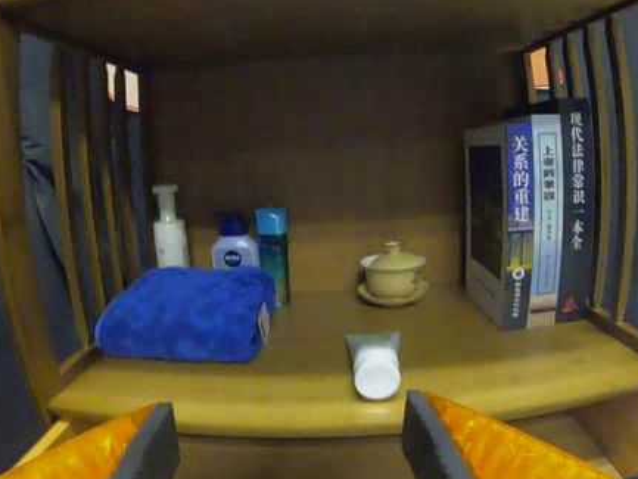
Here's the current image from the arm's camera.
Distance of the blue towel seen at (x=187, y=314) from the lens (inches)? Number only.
17.8

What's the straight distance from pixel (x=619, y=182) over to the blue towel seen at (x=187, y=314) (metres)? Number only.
0.455

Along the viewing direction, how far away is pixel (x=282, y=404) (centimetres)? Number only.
36.4

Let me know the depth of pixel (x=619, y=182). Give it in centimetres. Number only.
41.6

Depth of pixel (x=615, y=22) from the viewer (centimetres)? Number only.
37.2

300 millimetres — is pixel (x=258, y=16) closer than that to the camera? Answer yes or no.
No

